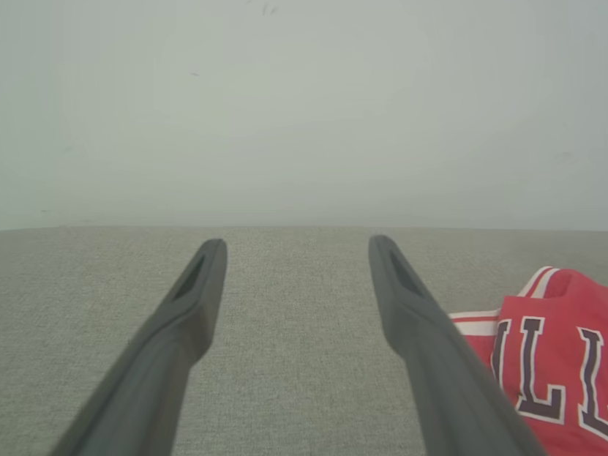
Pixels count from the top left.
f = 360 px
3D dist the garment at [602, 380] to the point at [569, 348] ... 0.9 in
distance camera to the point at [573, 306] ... 8.7 in
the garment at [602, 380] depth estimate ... 7.5 in
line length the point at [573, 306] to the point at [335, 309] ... 6.9 in
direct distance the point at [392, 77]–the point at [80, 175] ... 20.7 in
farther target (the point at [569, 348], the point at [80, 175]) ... the point at [80, 175]
